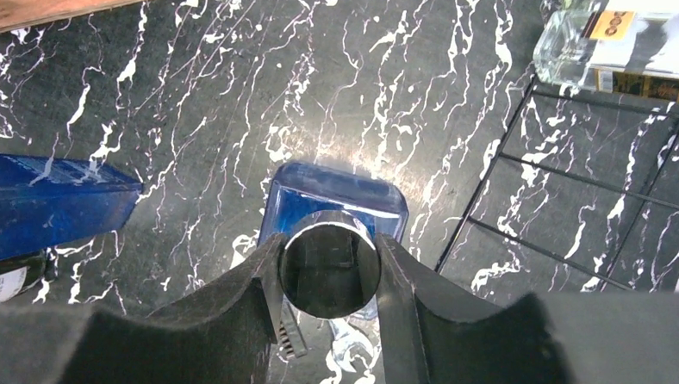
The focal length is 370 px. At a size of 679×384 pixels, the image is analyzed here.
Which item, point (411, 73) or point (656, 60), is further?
point (411, 73)

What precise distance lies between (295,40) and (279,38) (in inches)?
0.71

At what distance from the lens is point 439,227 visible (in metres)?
0.449

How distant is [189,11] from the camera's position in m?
0.418

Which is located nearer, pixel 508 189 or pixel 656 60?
pixel 656 60

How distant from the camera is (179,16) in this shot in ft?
1.369

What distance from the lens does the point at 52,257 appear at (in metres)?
0.416

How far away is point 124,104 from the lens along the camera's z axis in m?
0.416

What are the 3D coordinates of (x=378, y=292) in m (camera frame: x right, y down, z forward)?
(0.013, 0.034, 0.127)

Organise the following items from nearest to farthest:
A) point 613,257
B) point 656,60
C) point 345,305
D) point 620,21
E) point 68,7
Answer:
point 345,305
point 656,60
point 620,21
point 68,7
point 613,257

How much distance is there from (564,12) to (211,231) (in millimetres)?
464

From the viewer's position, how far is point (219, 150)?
426 mm

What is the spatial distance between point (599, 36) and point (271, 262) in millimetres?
422

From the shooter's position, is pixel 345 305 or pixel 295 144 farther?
pixel 295 144

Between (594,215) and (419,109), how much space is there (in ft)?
0.846

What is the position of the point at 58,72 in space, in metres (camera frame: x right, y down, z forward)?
(-0.314, -0.133, 0.409)

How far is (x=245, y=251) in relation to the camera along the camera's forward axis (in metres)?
0.431

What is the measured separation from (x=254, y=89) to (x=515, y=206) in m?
0.341

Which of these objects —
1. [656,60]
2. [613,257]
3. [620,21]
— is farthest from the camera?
[613,257]

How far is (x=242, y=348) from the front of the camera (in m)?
0.069

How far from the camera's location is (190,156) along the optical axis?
42.3cm

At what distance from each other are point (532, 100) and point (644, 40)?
121mm

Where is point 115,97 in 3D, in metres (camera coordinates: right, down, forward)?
(-0.252, -0.106, 0.415)
